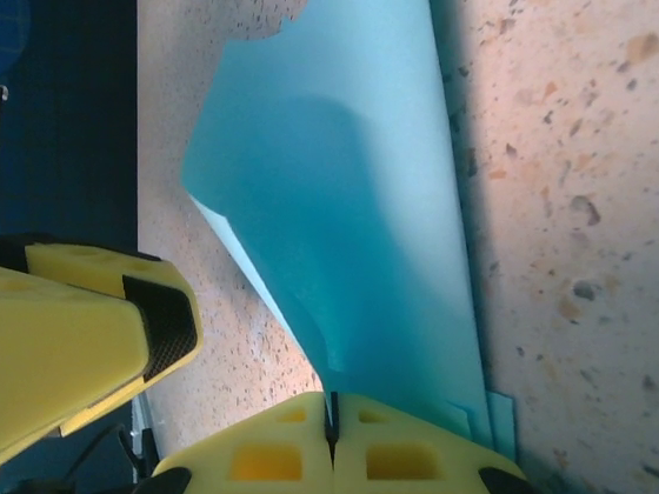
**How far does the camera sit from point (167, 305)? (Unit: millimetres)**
117

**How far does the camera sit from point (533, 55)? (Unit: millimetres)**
66

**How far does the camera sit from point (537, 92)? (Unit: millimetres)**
65

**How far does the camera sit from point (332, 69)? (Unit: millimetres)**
106

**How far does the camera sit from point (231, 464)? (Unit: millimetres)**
66

